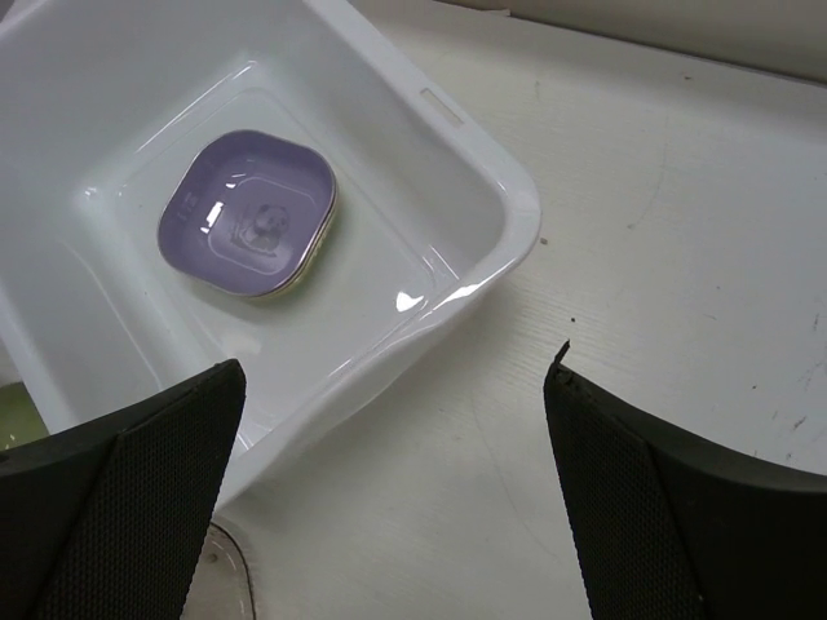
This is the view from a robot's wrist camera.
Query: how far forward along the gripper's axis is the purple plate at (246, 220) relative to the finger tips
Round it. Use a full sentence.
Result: Along the gripper's pointing direction, the purple plate at (246, 220) lies ahead of the fingertips by 28 cm.
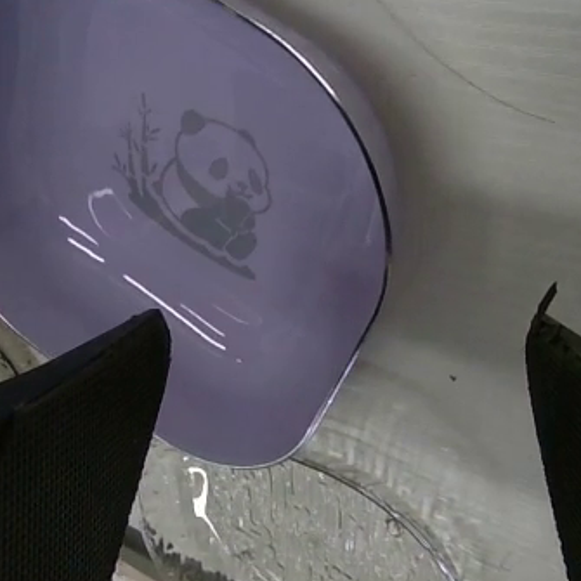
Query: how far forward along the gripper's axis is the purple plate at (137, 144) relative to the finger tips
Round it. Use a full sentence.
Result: Along the gripper's pointing direction, the purple plate at (137, 144) lies ahead of the fingertips by 8 cm.
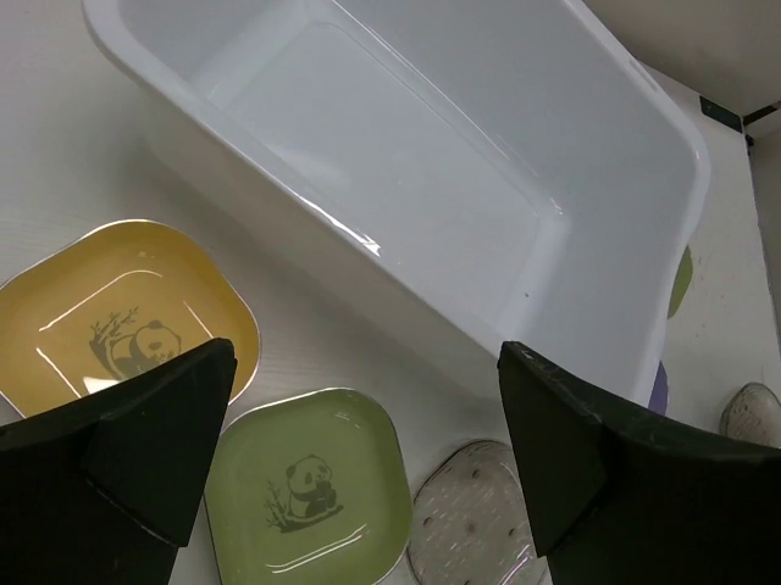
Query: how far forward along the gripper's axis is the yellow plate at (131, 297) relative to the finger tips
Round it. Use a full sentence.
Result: Along the gripper's pointing direction, the yellow plate at (131, 297) lies ahead of the fingertips by 13 cm.
